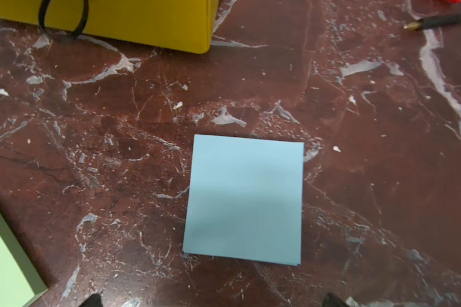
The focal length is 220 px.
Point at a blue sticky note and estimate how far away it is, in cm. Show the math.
Location: (243, 218)
Edge pixels: (189, 194), (301, 204)
Size in the image = √((301 - 189)² + (204 - 194)²) = 112 px
True size ≈ 7.8 cm
Depth = focal length × true size / size in the image = 220 × 7.8 / 112 = 15.3 cm
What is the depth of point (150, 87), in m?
0.175
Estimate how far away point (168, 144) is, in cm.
16.8
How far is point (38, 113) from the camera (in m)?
0.173
